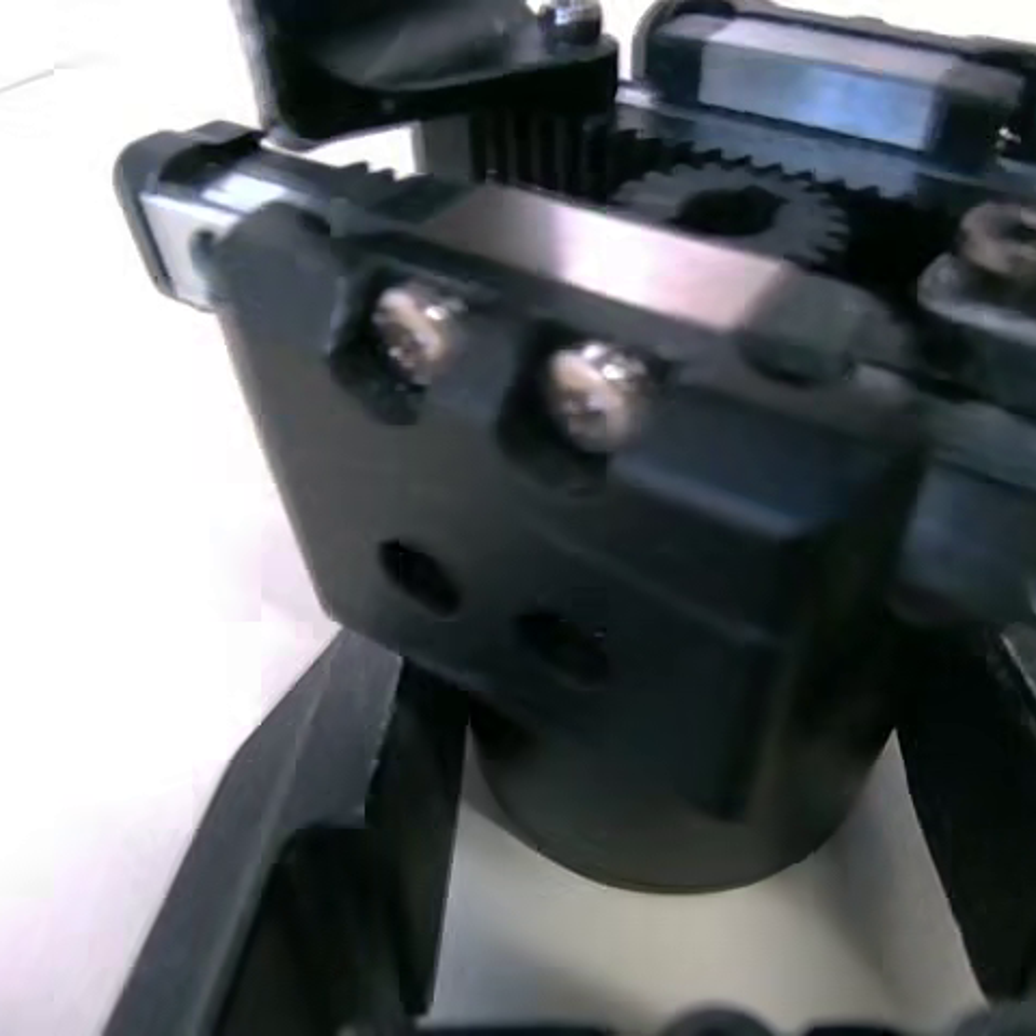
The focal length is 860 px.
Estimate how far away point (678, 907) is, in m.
0.084
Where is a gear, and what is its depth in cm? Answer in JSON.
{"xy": [762, 210], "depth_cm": 5.8}
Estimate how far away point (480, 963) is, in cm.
8.1
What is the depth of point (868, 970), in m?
0.080
